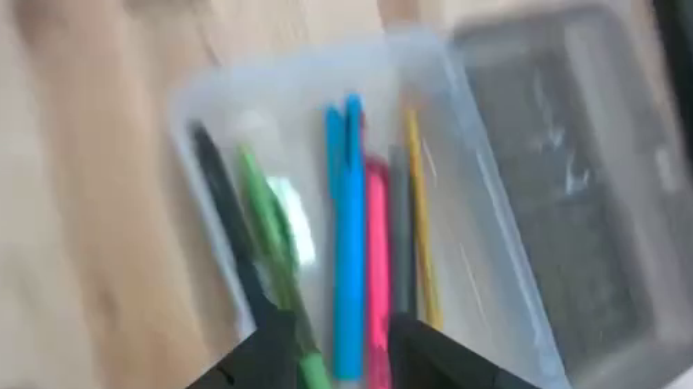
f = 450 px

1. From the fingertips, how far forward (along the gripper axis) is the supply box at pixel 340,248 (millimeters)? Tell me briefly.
Approximately 99 mm.
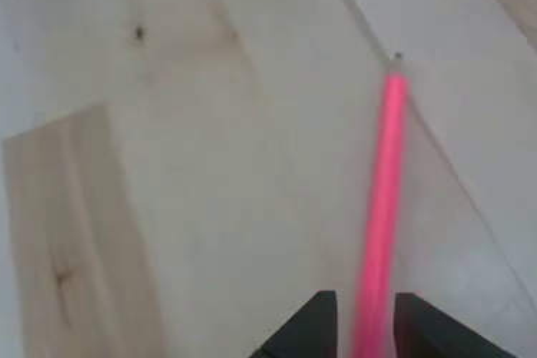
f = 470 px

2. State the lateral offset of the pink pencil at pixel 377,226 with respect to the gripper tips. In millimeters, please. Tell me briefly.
5 mm right, roughly.
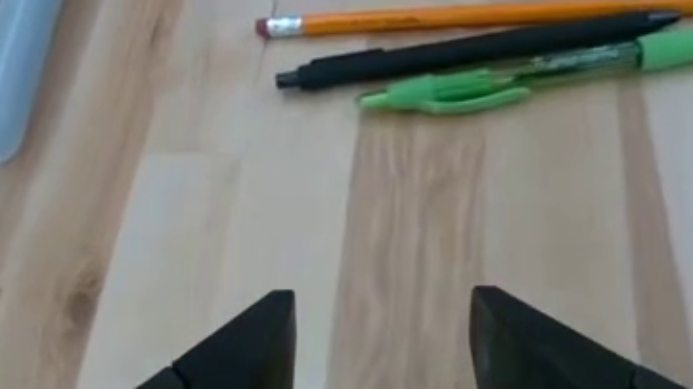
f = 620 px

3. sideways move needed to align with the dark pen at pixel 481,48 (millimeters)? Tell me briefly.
Best guess: 45 mm right.
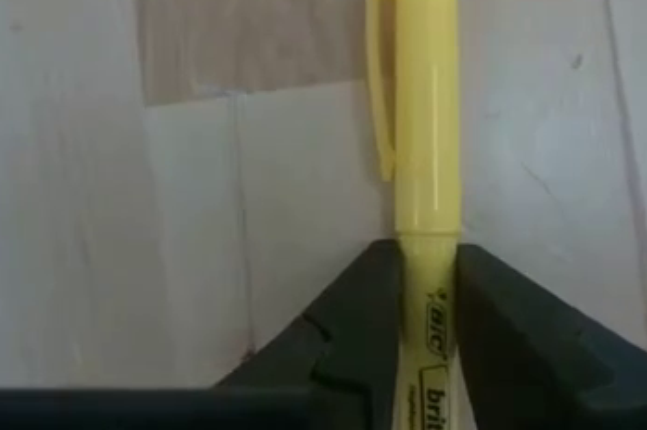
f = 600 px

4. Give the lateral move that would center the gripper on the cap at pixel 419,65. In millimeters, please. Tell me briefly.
Something like 2 mm left.
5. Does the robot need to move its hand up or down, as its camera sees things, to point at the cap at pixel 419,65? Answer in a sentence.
Go up.
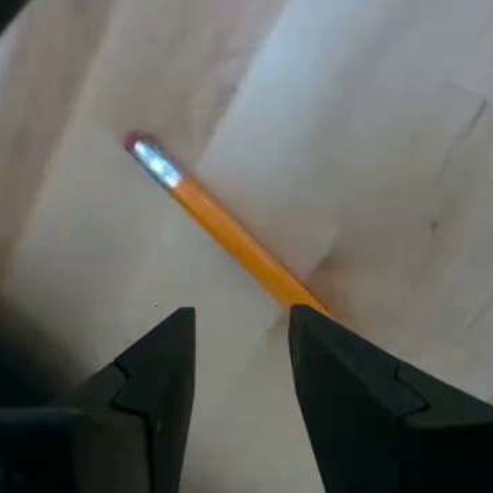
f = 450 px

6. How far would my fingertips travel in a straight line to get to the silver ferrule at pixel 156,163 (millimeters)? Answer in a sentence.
The fingertips are 57 mm from the silver ferrule at pixel 156,163.
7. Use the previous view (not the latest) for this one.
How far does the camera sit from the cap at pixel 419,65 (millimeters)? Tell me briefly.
98 mm.
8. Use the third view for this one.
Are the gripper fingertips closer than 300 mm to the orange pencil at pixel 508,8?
Yes
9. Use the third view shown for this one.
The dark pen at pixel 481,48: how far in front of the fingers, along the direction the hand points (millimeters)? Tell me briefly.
Roughly 137 mm.
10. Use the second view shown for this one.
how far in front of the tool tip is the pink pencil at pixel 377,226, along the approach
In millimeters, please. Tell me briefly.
28 mm or so.
